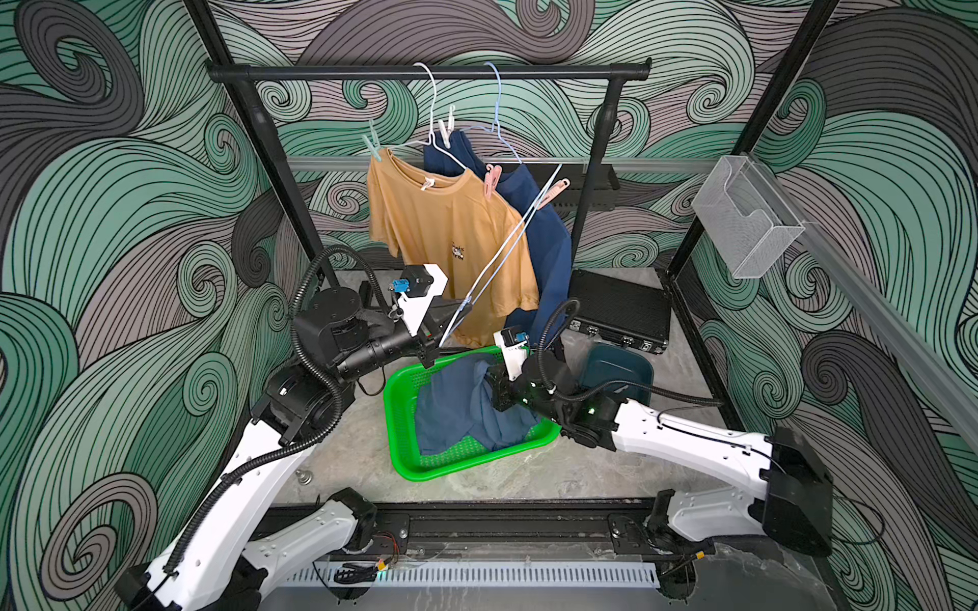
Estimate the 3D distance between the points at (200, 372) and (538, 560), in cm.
77.1
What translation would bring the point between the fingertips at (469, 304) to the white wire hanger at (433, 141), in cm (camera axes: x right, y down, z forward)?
-6.5, -27.7, 7.9
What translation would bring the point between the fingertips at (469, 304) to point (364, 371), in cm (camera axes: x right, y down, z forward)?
-13.0, 8.4, -8.1
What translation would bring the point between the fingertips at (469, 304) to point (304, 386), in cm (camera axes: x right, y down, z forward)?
-18.2, 9.0, -13.4
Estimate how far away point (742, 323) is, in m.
0.963
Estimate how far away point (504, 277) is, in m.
0.704
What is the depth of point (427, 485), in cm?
80.8
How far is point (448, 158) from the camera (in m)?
0.627
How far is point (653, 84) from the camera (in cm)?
84.6
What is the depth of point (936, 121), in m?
0.553
